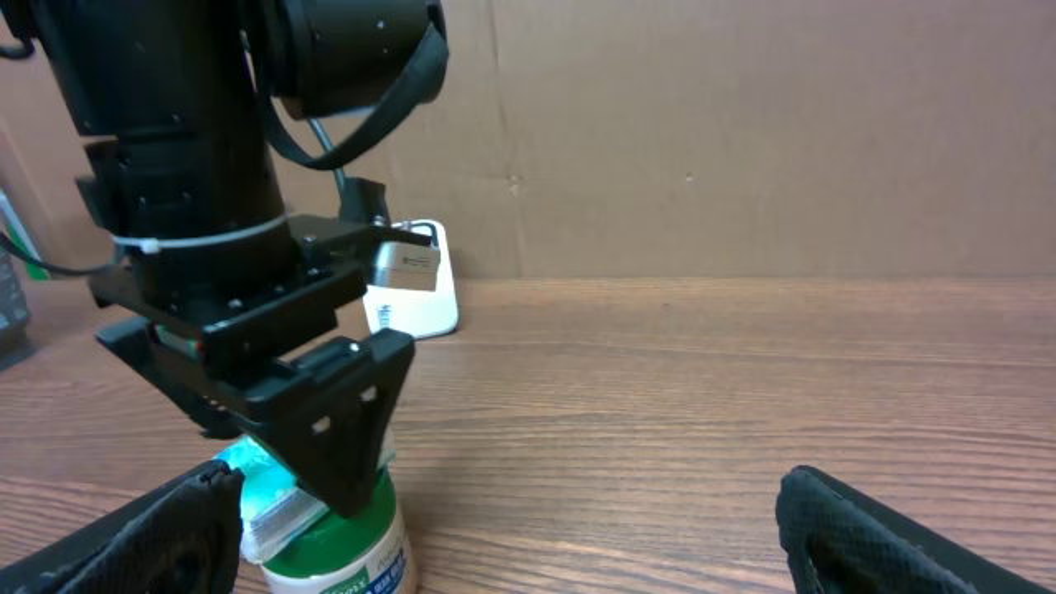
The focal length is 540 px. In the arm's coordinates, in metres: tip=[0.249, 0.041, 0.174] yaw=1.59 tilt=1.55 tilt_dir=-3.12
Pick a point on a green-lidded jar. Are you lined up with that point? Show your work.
Green-lidded jar: pixel (350, 558)
Spot straight below the gripper: below the picture
Error right in the picture ≈ -0.086 m
Error up in the picture ≈ 0.087 m
Picture right, in the arm's axes = (cos(yaw), sin(yaw)) = (cos(1.59), sin(1.59)) = (-0.019, 1.000)
Picture up, in the arm's axes = (-sin(yaw), cos(yaw)) = (-1.000, -0.019)
Move = error right * picture right + error up * picture up = -0.086 * (-0.019, 1.000) + 0.087 * (-1.000, -0.019) = (-0.085, -0.088) m
Target = tip + move = (0.249, 0.041) + (-0.085, -0.088) = (0.164, -0.047) m
Distance to move = sqrt((-0.085)^2 + (-0.088)^2) = 0.122 m
Lined up (within 0.02 m)? 0.122 >= 0.02, so no
